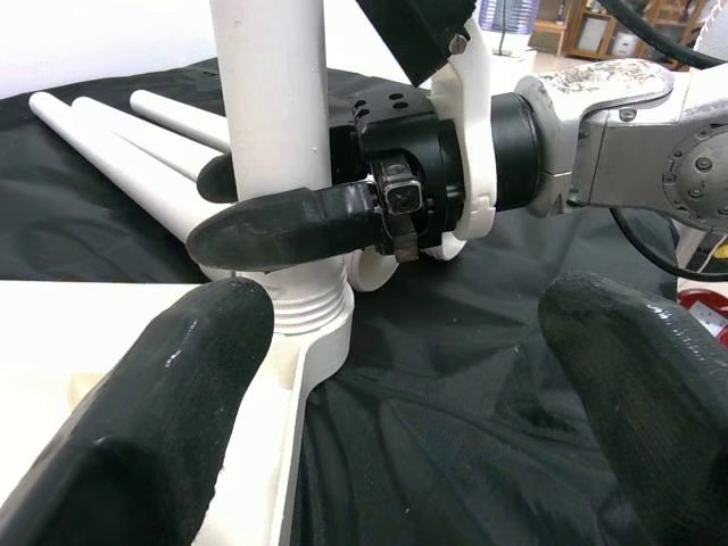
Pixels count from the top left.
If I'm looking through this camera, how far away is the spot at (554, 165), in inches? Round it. ~7 in
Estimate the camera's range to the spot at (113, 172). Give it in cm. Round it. ~30 cm
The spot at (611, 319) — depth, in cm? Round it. ~8 cm
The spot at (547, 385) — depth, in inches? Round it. ~8 in
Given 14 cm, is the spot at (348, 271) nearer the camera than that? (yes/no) No
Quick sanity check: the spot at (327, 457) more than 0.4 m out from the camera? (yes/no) No
